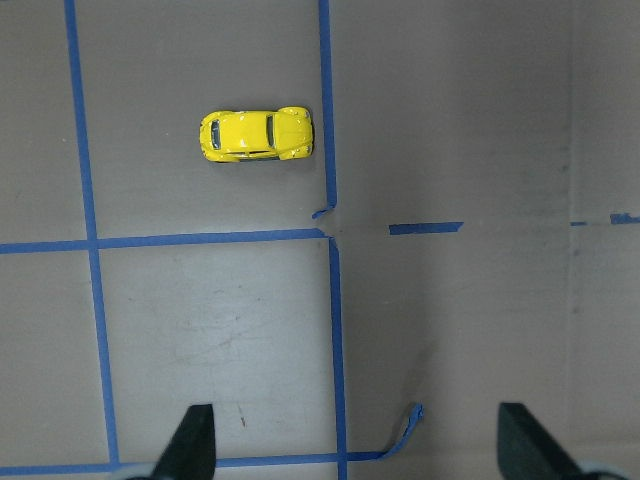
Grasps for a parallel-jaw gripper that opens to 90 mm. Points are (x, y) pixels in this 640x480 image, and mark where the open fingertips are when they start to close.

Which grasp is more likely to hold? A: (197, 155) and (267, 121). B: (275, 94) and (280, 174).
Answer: B

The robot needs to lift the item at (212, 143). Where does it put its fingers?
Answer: [[255, 104], [260, 171]]

